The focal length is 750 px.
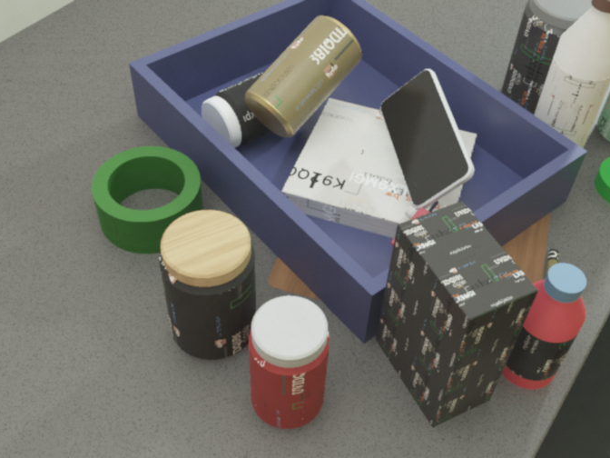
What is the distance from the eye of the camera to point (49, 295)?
717 mm

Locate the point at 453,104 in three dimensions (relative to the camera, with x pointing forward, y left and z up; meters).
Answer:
(0.876, -0.173, 0.146)

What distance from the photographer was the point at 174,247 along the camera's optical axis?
60.3cm

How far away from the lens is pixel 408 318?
0.611 metres

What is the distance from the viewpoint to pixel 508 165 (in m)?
0.850

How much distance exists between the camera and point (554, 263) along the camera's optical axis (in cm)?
75.1

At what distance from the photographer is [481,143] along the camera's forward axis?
2.849 feet

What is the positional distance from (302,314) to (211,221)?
0.114m

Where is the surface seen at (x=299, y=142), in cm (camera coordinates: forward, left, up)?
(86.7, 0.7, 10.0)

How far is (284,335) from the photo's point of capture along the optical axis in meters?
0.563

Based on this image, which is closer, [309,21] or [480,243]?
[480,243]

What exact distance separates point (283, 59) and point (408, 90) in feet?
0.447

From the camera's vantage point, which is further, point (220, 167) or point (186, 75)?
point (186, 75)

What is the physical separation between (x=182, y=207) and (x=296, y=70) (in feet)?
0.596

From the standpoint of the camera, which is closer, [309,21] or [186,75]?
[186,75]

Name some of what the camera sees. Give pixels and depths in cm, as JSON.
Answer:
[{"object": "bottle", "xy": [548, 328], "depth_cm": 60.0}, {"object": "box", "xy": [451, 311], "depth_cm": 53.8}, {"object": "phone", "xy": [426, 140], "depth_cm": 75.7}]

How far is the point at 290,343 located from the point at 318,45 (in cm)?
34.8

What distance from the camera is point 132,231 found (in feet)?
2.392
